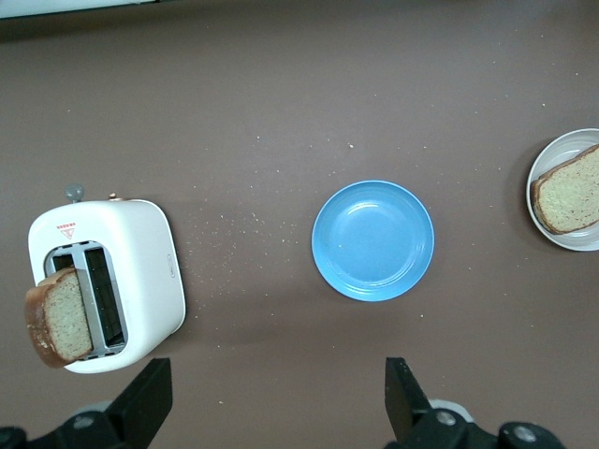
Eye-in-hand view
The toaster at column 117, row 243 gets reached by a sideways scan starting at the image centre if the scan goes which way, left or right? Left.
Which way should the camera pan to bring the bread at column 54, row 312 to the middle of the frame: right or left? Left.
Suppose the planner flips the frame vertically. Which side, left or right, holds the toaster at column 117, row 243? Left.
